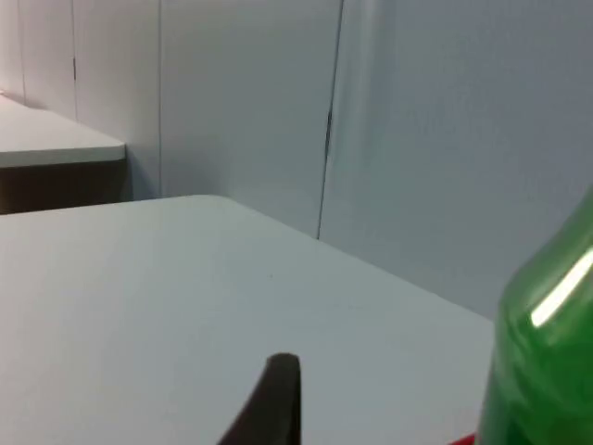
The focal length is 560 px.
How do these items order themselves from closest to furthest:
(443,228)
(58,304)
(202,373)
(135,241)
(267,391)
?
1. (267,391)
2. (202,373)
3. (58,304)
4. (443,228)
5. (135,241)

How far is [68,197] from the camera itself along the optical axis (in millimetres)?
1014

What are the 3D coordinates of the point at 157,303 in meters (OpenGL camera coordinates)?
(-0.109, -0.051, -0.447)

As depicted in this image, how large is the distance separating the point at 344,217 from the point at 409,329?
167 mm

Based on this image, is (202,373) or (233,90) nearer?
(202,373)

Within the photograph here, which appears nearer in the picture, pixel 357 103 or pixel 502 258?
pixel 502 258

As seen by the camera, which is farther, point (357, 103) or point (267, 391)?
point (357, 103)

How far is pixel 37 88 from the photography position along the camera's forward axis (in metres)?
1.28

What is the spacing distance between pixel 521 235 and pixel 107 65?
79.2 cm

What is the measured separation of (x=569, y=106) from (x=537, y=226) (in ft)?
0.28

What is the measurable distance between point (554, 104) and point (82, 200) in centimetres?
84.8

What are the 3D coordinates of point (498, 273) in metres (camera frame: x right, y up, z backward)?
(0.159, -0.028, -0.446)

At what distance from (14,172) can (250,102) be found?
0.51m

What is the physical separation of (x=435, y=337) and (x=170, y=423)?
0.696 feet

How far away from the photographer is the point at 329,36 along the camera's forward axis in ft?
1.81

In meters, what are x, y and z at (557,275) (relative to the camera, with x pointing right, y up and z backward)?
(0.180, -0.026, -0.393)

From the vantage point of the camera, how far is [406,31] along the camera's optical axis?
19.00 inches

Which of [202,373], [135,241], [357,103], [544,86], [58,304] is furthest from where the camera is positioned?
[135,241]

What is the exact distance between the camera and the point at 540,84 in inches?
15.70

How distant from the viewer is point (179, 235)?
609 millimetres

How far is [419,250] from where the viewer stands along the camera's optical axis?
50.4 cm

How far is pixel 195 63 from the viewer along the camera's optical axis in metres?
0.75

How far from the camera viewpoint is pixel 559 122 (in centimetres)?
39.2
